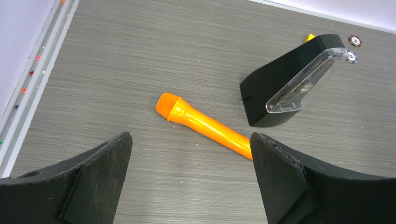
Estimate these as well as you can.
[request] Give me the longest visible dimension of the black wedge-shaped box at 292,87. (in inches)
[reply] 7.8 inches.
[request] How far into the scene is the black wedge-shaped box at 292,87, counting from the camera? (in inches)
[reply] About 12.4 inches from the camera.
